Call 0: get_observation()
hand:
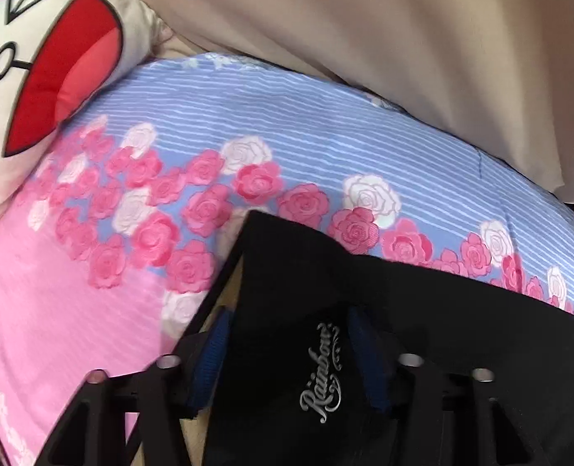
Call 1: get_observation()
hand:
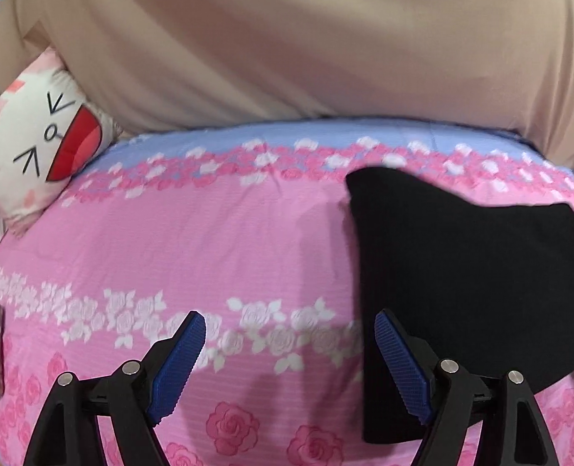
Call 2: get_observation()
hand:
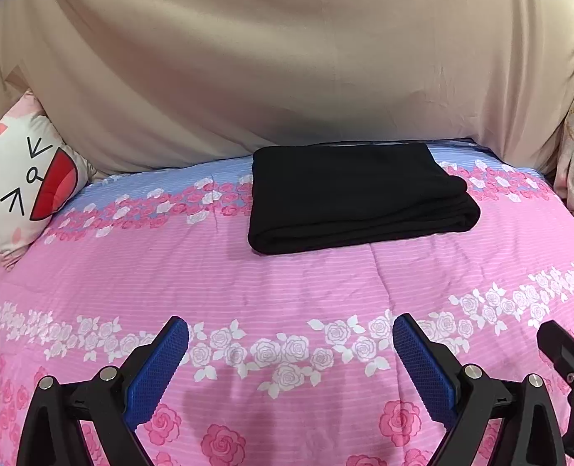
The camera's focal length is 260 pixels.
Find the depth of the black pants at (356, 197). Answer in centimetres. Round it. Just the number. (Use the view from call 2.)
29

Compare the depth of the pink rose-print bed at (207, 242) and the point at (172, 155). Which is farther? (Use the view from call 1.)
point at (172, 155)

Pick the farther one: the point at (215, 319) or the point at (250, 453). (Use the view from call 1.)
point at (215, 319)

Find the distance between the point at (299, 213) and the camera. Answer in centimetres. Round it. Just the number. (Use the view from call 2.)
29

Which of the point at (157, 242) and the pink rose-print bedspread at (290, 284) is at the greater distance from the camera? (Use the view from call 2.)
point at (157, 242)

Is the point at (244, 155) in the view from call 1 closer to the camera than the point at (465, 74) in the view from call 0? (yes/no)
no

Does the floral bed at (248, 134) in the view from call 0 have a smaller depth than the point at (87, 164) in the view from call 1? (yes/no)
yes

